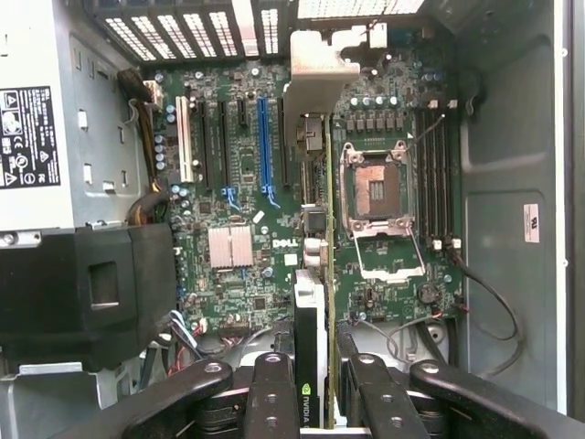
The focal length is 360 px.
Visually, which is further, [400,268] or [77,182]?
[400,268]

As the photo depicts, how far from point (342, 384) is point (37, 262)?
0.722 feet

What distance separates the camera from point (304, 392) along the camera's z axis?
0.123 metres

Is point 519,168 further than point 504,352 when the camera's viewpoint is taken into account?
No

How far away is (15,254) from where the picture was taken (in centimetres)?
23.3

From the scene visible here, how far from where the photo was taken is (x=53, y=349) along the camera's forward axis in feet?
0.804

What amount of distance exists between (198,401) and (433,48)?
0.404m

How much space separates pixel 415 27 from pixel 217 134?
0.227 meters

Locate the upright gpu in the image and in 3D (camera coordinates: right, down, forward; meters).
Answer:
[310,311], at (0.007, 0.031, 0.127)

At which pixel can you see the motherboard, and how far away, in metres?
(238, 247), 0.378 metres

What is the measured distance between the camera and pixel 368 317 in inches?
15.36

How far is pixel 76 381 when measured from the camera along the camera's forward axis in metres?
0.311

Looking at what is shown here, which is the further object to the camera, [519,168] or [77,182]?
[519,168]

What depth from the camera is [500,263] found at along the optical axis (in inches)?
12.72

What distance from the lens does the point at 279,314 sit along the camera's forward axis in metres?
0.389

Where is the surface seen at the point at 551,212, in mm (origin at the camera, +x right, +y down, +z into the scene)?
(187, -8, 256)

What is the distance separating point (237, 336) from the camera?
0.387m

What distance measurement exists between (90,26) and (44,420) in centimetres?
31.1

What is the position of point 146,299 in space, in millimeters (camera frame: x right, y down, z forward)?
(-117, 61, 289)
